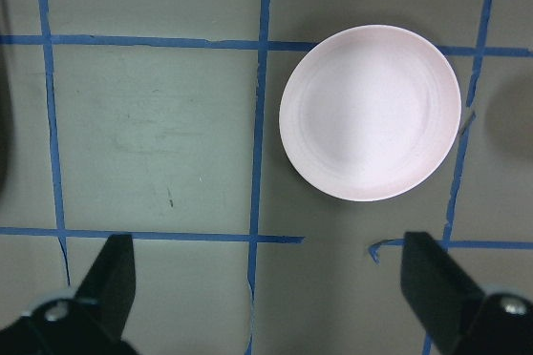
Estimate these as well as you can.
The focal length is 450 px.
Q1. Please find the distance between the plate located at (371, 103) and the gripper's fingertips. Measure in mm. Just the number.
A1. 380

